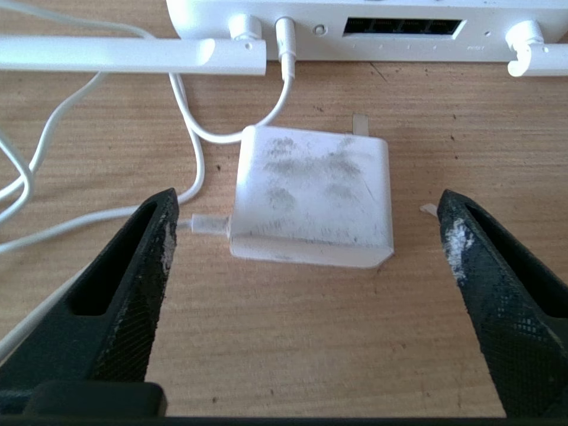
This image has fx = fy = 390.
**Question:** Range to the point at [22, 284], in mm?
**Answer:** Around 142 mm.

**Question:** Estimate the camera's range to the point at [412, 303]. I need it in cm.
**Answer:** Around 15.4 cm.

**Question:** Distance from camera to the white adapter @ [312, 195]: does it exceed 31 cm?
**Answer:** No.

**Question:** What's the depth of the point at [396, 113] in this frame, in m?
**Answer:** Around 0.190 m.

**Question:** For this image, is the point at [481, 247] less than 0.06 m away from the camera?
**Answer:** No.

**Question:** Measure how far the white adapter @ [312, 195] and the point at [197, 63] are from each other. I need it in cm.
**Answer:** Around 7.6 cm.

